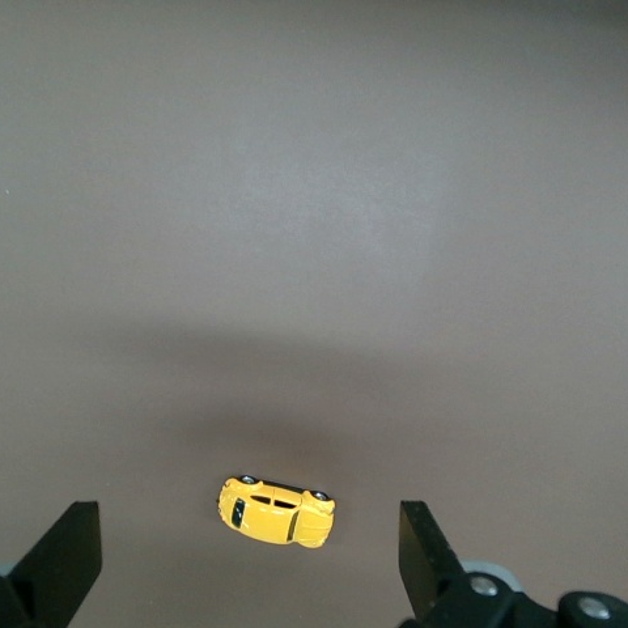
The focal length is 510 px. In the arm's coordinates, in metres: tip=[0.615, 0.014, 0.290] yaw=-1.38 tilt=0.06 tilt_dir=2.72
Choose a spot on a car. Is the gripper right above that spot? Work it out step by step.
Car: at (276, 510)
Going straight down, the gripper lands at: (282, 344)
Error right in the image ≈ -0.007 m
Error up in the image ≈ -0.140 m
Image right, in the arm's axes = (cos(yaw), sin(yaw)) = (cos(-1.38), sin(-1.38)) = (0.190, -0.982)
Image up, in the arm's axes = (-sin(yaw), cos(yaw)) = (0.982, 0.190)
Move = error right × image right + error up × image up = -0.007 × (0.190, -0.982) + (-0.140) × (0.982, 0.190) = (-0.139, -0.020) m
Target = tip + move = (0.615, 0.014) + (-0.139, -0.020) = (0.476, -0.006) m
Length of the move = √((-0.139)² + (-0.020)²) = 0.140 m
Lined up (within 0.02 m)? 0.140 ≥ 0.02, so no
